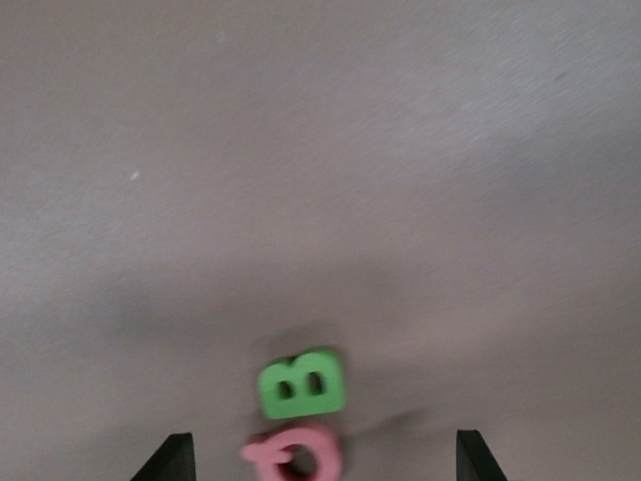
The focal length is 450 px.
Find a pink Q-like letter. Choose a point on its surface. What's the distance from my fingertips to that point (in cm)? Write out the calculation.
Where the fingertips would meet: pixel (325, 439), depth ≈ 16.4 cm
Pink Q-like letter: pixel (268, 452), depth ≈ 17.5 cm
Ahead = object depth - fingertip depth = 17.5 - 16.4 = 1.1 cm
Right of the fingertips ≈ -2.3 cm
Down from the fingertips ≈ 1.0 cm
Total distance = √(ahead² + right² + down²) = √(1.1² + (-2.3)² + 1.0²) = 2.7 cm
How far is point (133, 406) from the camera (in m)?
0.181
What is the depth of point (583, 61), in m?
0.160
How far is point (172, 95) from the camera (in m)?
0.161
